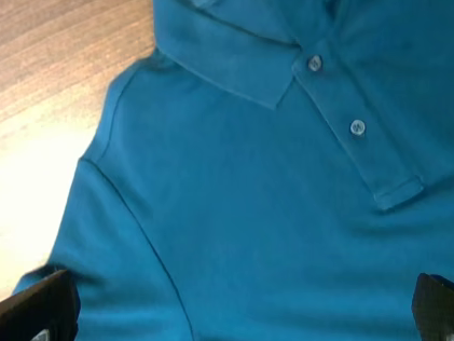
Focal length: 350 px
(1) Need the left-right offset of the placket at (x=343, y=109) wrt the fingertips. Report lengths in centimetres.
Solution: 7.0 right
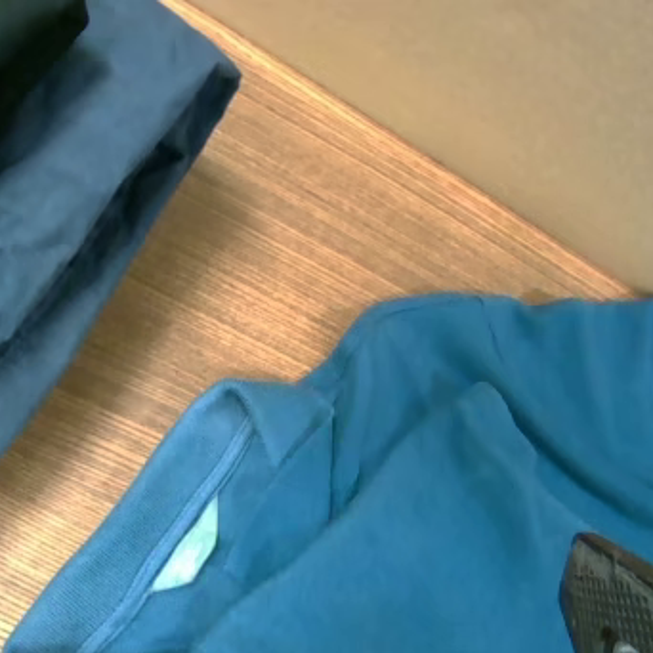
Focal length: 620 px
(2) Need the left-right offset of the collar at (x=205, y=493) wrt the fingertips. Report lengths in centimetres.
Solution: 2.9 left
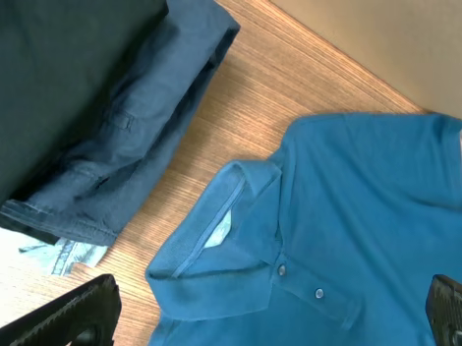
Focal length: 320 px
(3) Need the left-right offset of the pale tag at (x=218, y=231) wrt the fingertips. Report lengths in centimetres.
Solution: 6.4 left
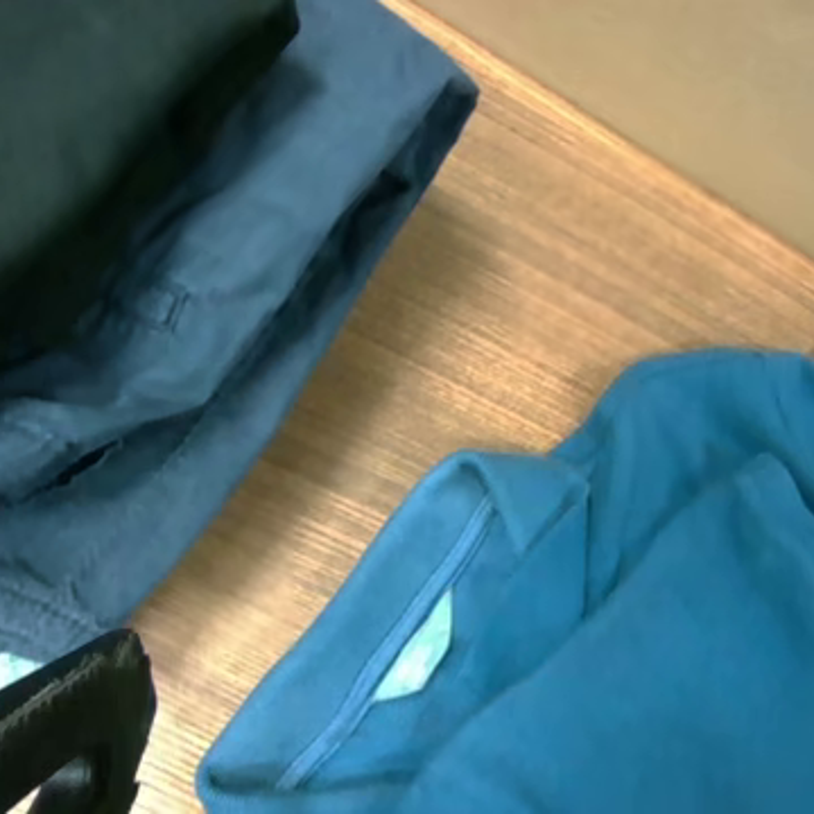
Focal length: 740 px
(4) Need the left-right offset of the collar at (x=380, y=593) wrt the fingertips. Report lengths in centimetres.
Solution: 5.0 left
